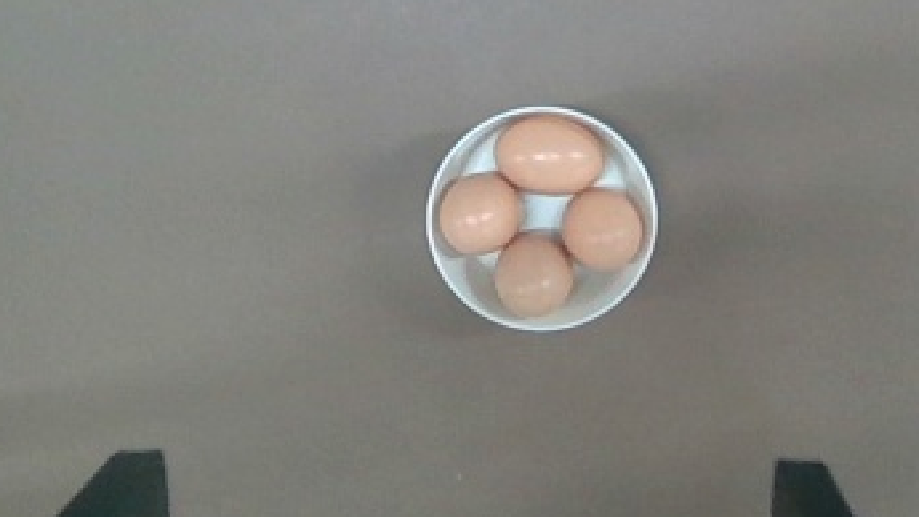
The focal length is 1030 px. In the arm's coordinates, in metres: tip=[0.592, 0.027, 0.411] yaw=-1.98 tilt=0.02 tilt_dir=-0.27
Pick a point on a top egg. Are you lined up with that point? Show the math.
Top egg: at (550, 155)
Spot straight below the gripper: (521, 152)
Gap right in the picture ≈ 0.015 m
Gap up in the picture ≈ -0.001 m
Picture right, in the arm's axes = (cos(yaw), sin(yaw)) = (cos(-1.98), sin(-1.98)) = (-0.398, -0.917)
Picture up, in the arm's axes = (-sin(yaw), cos(yaw)) = (0.917, -0.398)
Move = gap right × picture right + gap up × picture up = 0.015 × (-0.398, -0.917) + (-0.001) × (0.917, -0.398) = (-0.007, -0.013) m
Goal = tip + move = (0.592, 0.027) + (-0.007, -0.013) = (0.585, 0.014) m
Distance to move = √((-0.007)² + (-0.013)²) = 0.015 m
Lined up (within 0.02 m)? 0.015 < 0.02, so yes
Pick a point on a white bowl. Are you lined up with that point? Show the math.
White bowl: at (467, 275)
Spot straight below the gripper: (521, 152)
Gap right in the picture ≈ -0.030 m
Gap up in the picture ≈ -0.065 m
Picture right, in the arm's axes = (cos(yaw), sin(yaw)) = (cos(-1.98), sin(-1.98)) = (-0.398, -0.917)
Picture up, in the arm's axes = (-sin(yaw), cos(yaw)) = (0.917, -0.398)
Move = gap right × picture right + gap up × picture up = -0.030 × (-0.398, -0.917) + (-0.065) × (0.917, -0.398) = (-0.048, 0.053) m
Goal = tip + move = (0.592, 0.027) + (-0.048, 0.053) = (0.544, 0.080) m
Distance to move = √((-0.048)² + 0.053²) = 0.072 m
Lined up (within 0.02 m)? 0.072 ≥ 0.02, so no
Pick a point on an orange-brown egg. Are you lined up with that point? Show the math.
Orange-brown egg: at (531, 275)
Spot straight below the gripper: (521, 152)
Gap right in the picture ≈ 0.004 m
Gap up in the picture ≈ -0.062 m
Picture right, in the arm's axes = (cos(yaw), sin(yaw)) = (cos(-1.98), sin(-1.98)) = (-0.398, -0.917)
Picture up, in the arm's axes = (-sin(yaw), cos(yaw)) = (0.917, -0.398)
Move = gap right × picture right + gap up × picture up = 0.004 × (-0.398, -0.917) + (-0.062) × (0.917, -0.398) = (-0.058, 0.021) m
Goal = tip + move = (0.592, 0.027) + (-0.058, 0.021) = (0.534, 0.048) m
Distance to move = √((-0.058)² + 0.021²) = 0.062 m
Lined up (within 0.02 m)? 0.062 ≥ 0.02, so no
